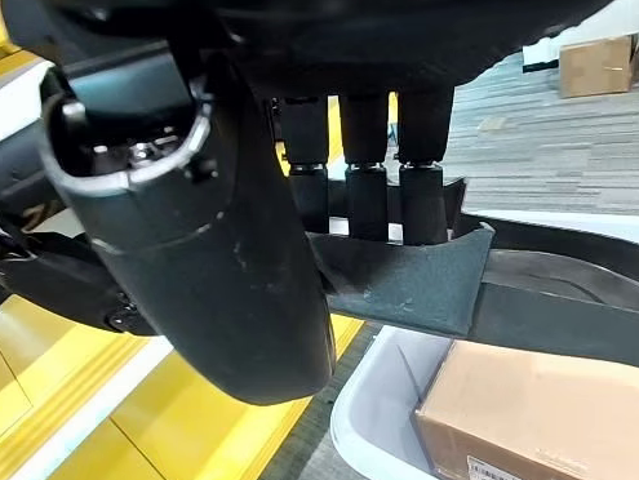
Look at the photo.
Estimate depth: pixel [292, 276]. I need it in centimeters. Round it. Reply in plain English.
Along the camera's viewing axis, pixel [292, 276] is 7 centimeters out.
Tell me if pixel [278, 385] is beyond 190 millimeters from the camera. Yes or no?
No.
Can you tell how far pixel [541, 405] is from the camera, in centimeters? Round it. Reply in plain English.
The range from the camera to pixel [541, 405] is 43 centimeters.
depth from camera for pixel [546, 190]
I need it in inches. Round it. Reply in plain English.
Relative to the camera, pixel [546, 190] sits at a depth of 45 inches.
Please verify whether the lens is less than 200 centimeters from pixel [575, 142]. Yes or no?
Yes.
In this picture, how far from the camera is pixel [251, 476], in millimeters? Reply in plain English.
The camera is separated from pixel [251, 476] by 719 millimeters.
